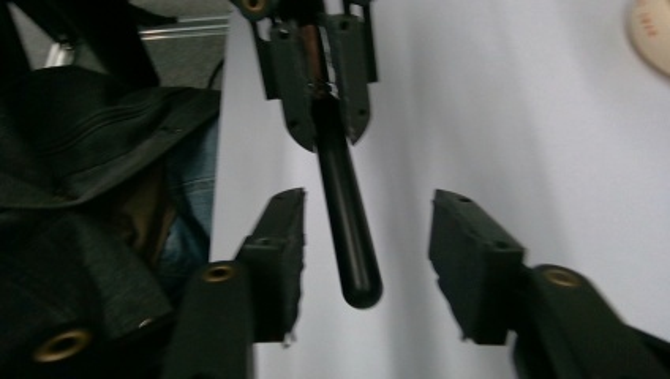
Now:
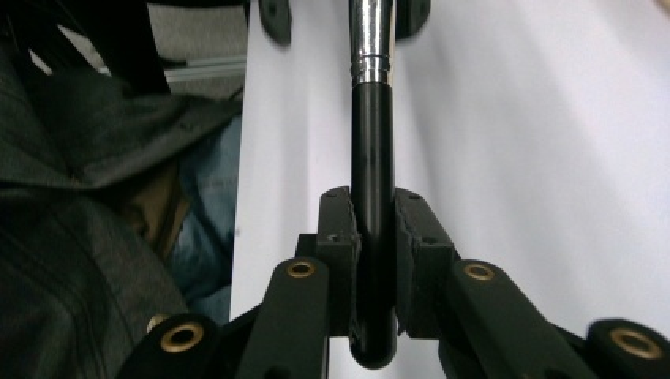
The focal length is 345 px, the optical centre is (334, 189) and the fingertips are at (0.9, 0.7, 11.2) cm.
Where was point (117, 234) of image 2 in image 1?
[105, 245]
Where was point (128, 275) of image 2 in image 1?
[118, 282]
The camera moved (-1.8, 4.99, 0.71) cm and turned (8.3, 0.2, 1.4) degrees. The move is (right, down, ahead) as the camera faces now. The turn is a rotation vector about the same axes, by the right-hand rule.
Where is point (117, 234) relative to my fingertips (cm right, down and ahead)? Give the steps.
Same point in image 1: (105, 245)
Lens distortion: small
Corrected for the turn = (105, 245) rotated by (-8.3, -0.2, -1.4) degrees = (97, 304)
Disparity in y = 304 - 234 = 70 px
Pixels from centre = 304 - 189 = 115 px
Depth = (focal length * move down - pixels from centre * move ahead) / disparity = (345 * 4.99 - 115 * 0.71) / 70 = (1721.55 - 81.65) / 70 = 1639.9 / 70 = 23.4 cm
Right of the camera ~ -14.9 cm
Down from the camera ~ 3.1 cm
From the fingertips = (right, down, depth) - fingertips = (-14.9, 3.1, 23.4) - (0.9, 0.7, 11.2) = (-15.8, 2.4, 12.2) cm
If I closed now, would that point be between the fingertips? no
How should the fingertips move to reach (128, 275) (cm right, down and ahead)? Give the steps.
Same point in image 1: (118, 282)
Lens distortion: small
Corrected for the turn = (118, 282) rotated by (-8.3, -0.2, -1.4) degrees = (108, 344)
Disparity in y = 344 - 275 = 69 px
Pixels from centre = 344 - 189 = 155 px
Depth = (focal length * move down - pixels from centre * move ahead) / disparity = (345 * 4.99 - 155 * 0.71) / 69 = (1721.55 - 110.05) / 69 = 1611.5 / 69 = 23.4 cm
Right of the camera = (x - centre x) * depth / focal length = (128 - 334) * 23.4 / 345 = -14.0 cm
Down from the camera = (y - centre y) * depth / focal length = (275 - 189) * 23.4 / 345 = 5.8 cm
From the fingertips = (right, down, depth) - fingertips = (-14.0, 5.8, 23.4) - (0.9, 0.7, 11.2) = (-14.9, 5.1, 12.2) cm
If I closed now, would that point be between the fingertips? no
